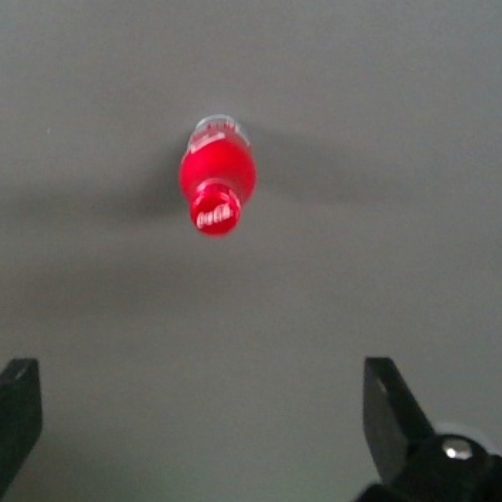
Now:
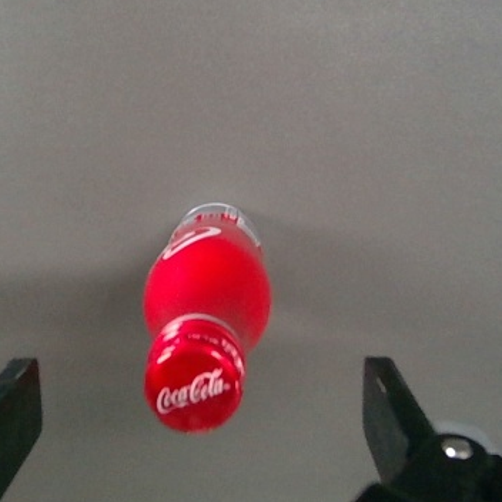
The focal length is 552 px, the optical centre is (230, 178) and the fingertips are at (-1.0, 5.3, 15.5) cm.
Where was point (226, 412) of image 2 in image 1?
[231, 225]
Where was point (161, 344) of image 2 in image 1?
[197, 194]
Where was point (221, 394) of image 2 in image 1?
[229, 218]
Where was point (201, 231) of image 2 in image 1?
[213, 134]
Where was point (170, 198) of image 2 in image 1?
[187, 113]
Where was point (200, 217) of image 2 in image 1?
[209, 126]
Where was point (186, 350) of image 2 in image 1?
[209, 196]
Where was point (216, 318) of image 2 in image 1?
[225, 181]
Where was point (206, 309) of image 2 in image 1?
[219, 178]
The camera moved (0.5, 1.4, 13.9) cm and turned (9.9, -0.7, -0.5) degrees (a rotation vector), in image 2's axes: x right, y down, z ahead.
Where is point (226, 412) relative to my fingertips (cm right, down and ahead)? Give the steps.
In image 1: (231, 225)
Lens distortion: small
Without the rotation = (231, 225) rotated by (-9.9, 0.7, 0.5) degrees = (237, 324)
Shift in y = 324 − 412 = -88 px
Pixels from centre = 324 − 178 = 146 px
Depth = (focal length × move down − pixels from centre × move ahead) ÷ shift = (552 × 1.4 − 146 × 13.9) ÷ (-88) = (772.8 − 2029.4) ÷ (-88) = -1256.6 ÷ (-88) = 14.3 cm
Right of the camera = (x − centre x) × depth ÷ focal length = (226 − 230) × 14.3 ÷ 552 = -0.1 cm
Down from the camera = (y − centre y) × depth ÷ focal length = (412 − 178) × 14.3 ÷ 552 = 6.1 cm
Offset = (right, down, depth) − fingertips = (-0.1, 6.1, 14.3) − (-1.0, 5.3, 15.5) = (0.9, 0.8, -1.2) cm
Is that point where the fingertips would close? yes
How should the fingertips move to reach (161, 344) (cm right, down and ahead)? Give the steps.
In image 1: (197, 194)
Lens distortion: small
Without the rotation = (197, 194) rotated by (-9.9, 0.7, 0.5) degrees = (203, 291)
Shift in y = 291 − 344 = -53 px
Pixels from centre = 291 − 178 = 113 px
Depth = (focal length × move down − pixels from centre × move ahead) ÷ shift = (552 × 1.4 − 113 × 13.9) ÷ (-53) = (772.8 − 1570.7) ÷ (-53) = -797.9 ÷ (-53) = 15.1 cm
Right of the camera = (x − centre x) × depth ÷ focal length = (161 − 230) × 15.1 ÷ 552 = -1.9 cm
Down from the camera = (y − centre y) × depth ÷ focal length = (344 − 178) × 15.1 ÷ 552 = 4.5 cm
Offset = (right, down, depth) − fingertips = (-1.9, 4.5, 15.1) − (-1.0, 5.3, 15.5) = (-0.9, -0.8, -0.4) cm
Is that point where the fingertips would close? yes
